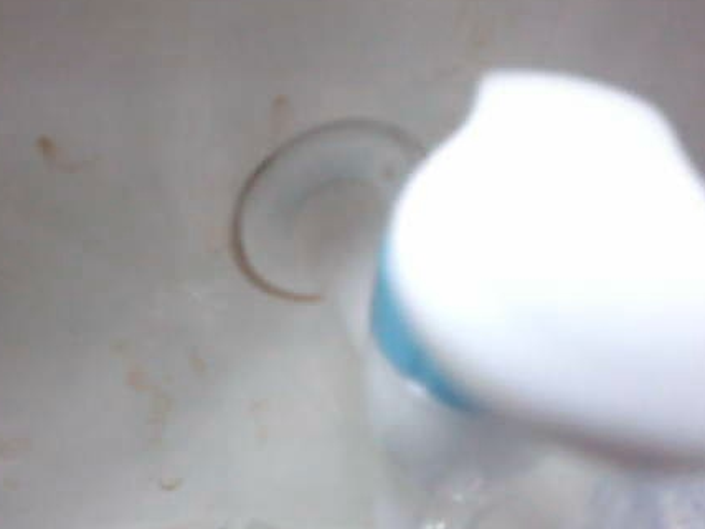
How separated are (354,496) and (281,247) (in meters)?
0.07

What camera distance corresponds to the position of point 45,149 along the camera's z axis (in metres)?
0.09

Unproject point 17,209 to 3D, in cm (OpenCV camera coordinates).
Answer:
(-4.4, -0.7, 9.5)

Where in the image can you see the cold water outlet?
(581, 278)

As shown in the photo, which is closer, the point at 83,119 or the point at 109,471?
the point at 83,119

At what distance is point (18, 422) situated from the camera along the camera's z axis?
0.12m

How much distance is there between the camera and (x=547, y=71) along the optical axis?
11.5 cm

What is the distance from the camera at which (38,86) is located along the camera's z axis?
0.09m

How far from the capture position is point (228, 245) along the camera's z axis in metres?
0.11

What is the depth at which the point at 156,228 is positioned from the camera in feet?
0.34

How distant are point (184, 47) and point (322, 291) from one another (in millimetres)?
48

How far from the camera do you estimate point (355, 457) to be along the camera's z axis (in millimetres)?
157

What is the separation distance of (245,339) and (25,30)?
0.198ft

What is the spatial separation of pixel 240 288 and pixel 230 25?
4.2 cm

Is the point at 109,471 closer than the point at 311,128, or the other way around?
the point at 311,128

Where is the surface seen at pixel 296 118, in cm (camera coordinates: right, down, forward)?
(-0.8, -2.0, 10.3)

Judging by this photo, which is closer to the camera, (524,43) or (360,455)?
(524,43)

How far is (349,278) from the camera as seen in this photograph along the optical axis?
124 mm
